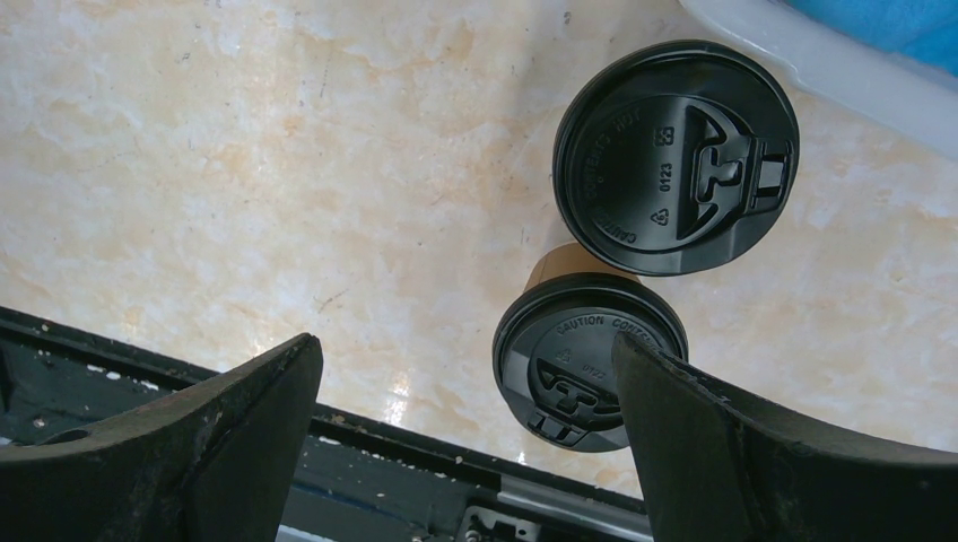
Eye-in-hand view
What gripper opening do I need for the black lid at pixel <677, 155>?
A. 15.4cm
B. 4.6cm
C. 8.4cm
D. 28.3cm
C
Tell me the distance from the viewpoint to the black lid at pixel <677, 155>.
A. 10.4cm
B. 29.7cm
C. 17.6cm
C
